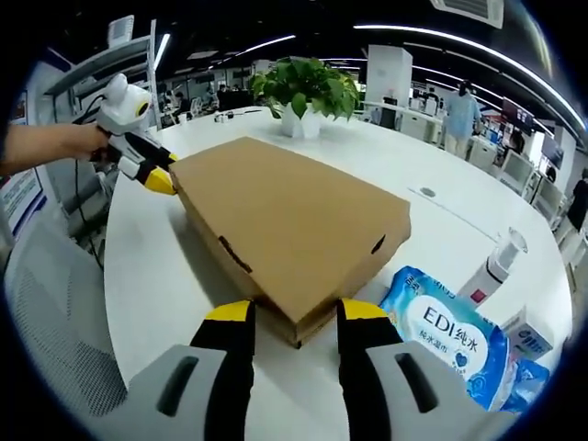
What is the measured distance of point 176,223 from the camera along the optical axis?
27.8cm

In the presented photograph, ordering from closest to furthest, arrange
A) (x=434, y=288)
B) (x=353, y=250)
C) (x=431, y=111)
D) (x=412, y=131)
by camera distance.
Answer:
(x=353, y=250), (x=434, y=288), (x=412, y=131), (x=431, y=111)

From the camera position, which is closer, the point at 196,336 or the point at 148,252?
the point at 196,336

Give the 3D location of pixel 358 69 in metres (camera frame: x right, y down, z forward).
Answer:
(1.937, -4.487, 4.395)

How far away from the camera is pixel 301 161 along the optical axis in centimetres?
22.2

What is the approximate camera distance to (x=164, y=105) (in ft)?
13.32

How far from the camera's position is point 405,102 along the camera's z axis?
407.4 cm

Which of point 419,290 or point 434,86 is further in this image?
point 434,86

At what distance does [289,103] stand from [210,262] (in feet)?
1.74

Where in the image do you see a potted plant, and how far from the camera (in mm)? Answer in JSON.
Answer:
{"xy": [301, 91], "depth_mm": 487}

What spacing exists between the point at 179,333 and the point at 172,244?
0.14 meters

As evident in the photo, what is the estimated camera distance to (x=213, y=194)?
6.75 inches

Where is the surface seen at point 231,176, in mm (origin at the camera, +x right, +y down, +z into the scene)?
(-68, -43, 198)

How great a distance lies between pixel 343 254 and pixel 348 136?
2.167 feet

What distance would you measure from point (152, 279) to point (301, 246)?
210 millimetres

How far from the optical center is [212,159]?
0.24 metres

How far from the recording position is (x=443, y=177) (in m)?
0.43

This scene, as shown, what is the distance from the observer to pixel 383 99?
12.903 ft
